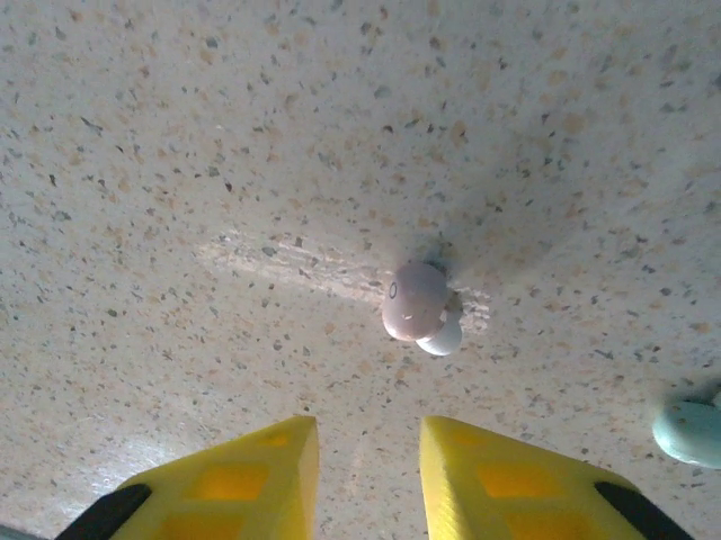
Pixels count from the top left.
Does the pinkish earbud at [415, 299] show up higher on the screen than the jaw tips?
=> yes
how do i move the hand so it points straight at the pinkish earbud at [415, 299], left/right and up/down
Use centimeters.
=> right: 1.2 cm and up: 1.6 cm
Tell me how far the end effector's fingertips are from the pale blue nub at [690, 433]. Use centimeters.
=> 8.5 cm
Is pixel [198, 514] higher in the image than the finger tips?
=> no
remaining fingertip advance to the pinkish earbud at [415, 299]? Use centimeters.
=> 3.1 cm
